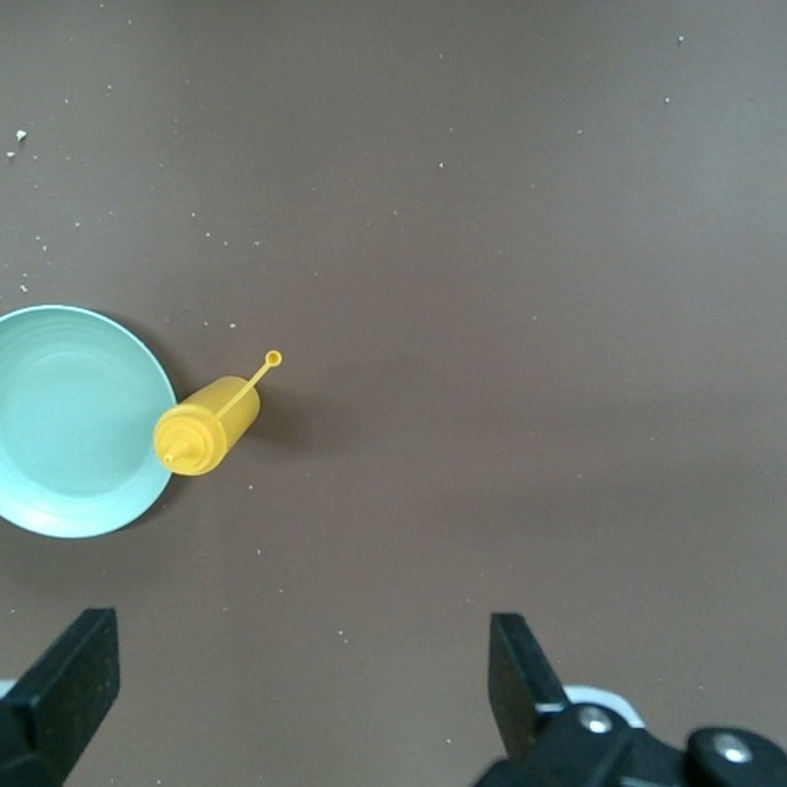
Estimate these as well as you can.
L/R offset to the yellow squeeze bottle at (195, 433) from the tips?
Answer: left: 8.4 centimeters
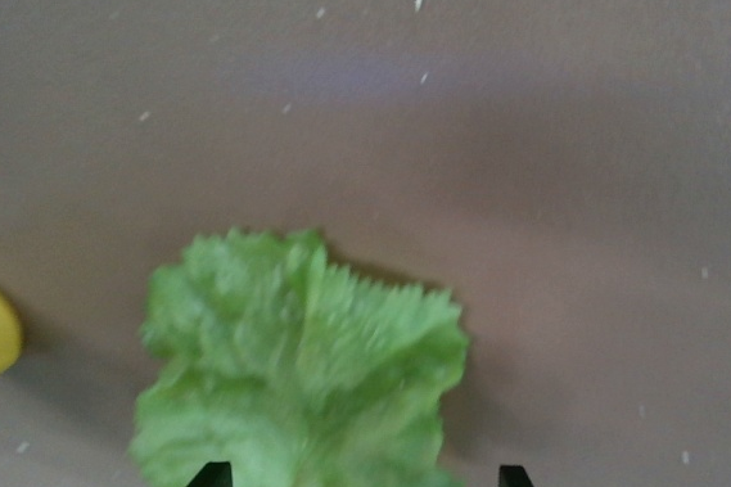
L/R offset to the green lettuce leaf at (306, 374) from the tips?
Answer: left: 2.0 centimeters
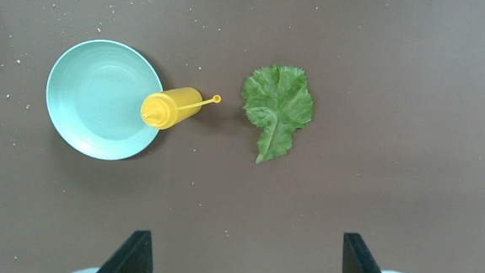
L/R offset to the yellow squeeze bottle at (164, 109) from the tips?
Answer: left: 12.1 centimeters
